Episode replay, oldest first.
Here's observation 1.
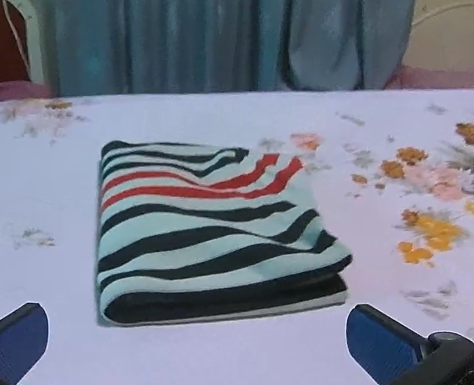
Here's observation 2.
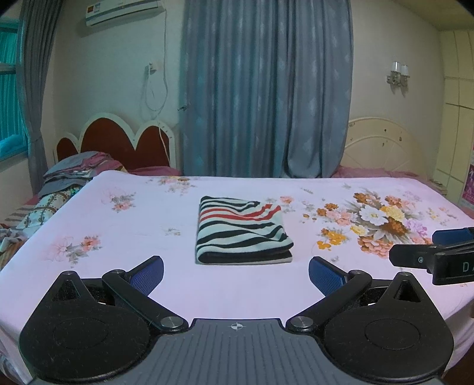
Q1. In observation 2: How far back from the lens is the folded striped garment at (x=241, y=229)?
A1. ~56.4 centimetres

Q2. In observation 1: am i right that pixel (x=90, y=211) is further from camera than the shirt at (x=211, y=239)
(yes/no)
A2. Yes

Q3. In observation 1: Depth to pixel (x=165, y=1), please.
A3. ~170.3 centimetres

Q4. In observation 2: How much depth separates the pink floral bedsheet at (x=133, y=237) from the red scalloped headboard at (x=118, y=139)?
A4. ~128.3 centimetres

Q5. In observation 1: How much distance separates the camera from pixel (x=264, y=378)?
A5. ~33.9 centimetres

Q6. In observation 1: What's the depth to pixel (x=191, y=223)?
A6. ~44.8 centimetres

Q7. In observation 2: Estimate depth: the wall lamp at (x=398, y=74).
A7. ~160.9 centimetres

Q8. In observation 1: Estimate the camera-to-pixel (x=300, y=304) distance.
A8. ~41.1 centimetres

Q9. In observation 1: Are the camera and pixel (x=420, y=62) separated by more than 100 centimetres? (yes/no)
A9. Yes

